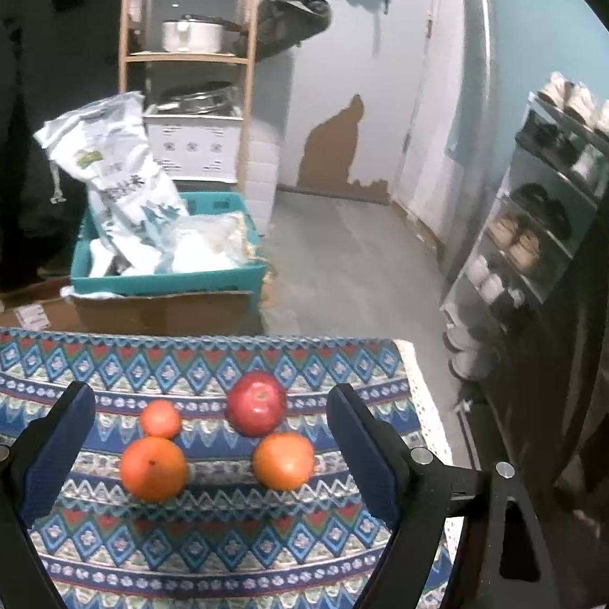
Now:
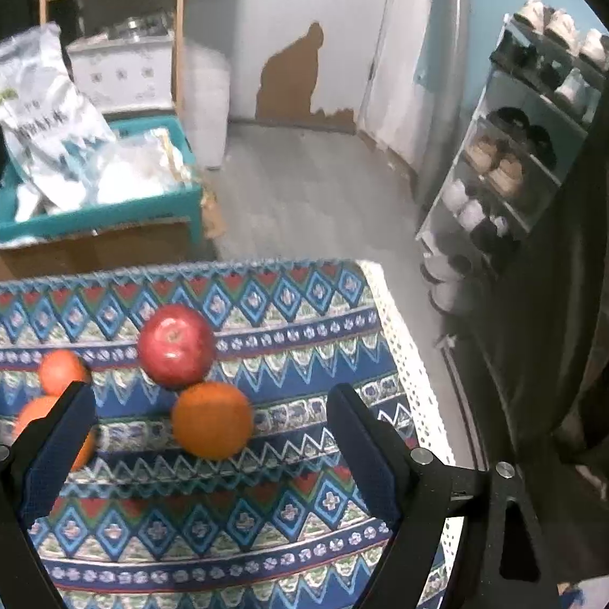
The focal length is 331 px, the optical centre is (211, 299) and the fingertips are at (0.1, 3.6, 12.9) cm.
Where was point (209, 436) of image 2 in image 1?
[282, 474]
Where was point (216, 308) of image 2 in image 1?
[285, 375]
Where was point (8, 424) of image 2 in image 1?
[101, 457]
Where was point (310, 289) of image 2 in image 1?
[357, 362]
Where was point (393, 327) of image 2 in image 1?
[419, 394]
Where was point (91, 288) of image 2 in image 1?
[182, 350]
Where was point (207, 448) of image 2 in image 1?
[279, 483]
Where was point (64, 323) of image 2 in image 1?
[157, 377]
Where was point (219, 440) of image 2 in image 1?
[289, 477]
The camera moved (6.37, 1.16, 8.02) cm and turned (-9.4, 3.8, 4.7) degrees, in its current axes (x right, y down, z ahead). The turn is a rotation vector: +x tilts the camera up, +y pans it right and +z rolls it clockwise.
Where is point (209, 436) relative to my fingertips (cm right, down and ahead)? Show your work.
Same point in image 1: (282, 474)
Lens distortion: too large to triangulate
Estimated depth ~ 22.6 cm
Right of the camera ~ -0.1 cm
Down from the camera ~ 10.0 cm
From the fingertips = (right, down, depth) - fingertips = (-0.1, 10.0, 22.6) - (0.1, 3.6, 12.9) = (-0.2, 6.4, 9.7) cm
Would closing now pinch that exact spot? no
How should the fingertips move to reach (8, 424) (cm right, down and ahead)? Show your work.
Same point in image 1: (101, 457)
Lens distortion: too large to triangulate
Estimated depth ~ 25.5 cm
Right of the camera ~ -19.3 cm
Down from the camera ~ 11.8 cm
From the fingertips = (right, down, depth) - fingertips = (-19.3, 11.8, 25.5) - (0.1, 3.6, 12.9) = (-19.4, 8.2, 12.6) cm
Would closing now pinch that exact spot? no
